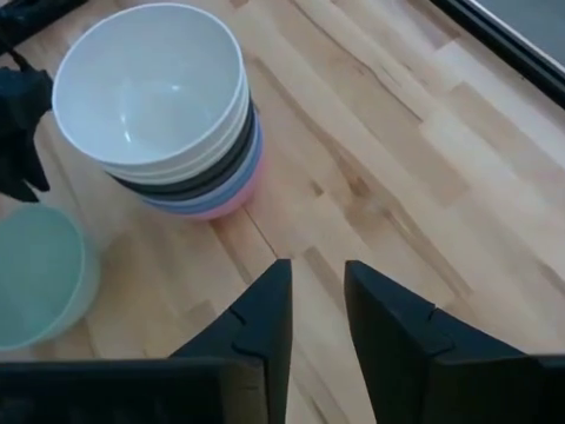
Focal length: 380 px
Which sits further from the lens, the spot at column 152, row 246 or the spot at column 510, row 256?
the spot at column 152, row 246
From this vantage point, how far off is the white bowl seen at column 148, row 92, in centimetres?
36.4 centimetres
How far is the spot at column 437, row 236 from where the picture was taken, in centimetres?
40.5 centimetres
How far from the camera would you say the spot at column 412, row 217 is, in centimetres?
41.7 centimetres
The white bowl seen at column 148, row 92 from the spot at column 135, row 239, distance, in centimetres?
18.7 centimetres
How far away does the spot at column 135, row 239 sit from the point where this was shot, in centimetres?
46.9 centimetres
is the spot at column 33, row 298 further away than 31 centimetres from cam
yes
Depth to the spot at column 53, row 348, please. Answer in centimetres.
44.2 centimetres
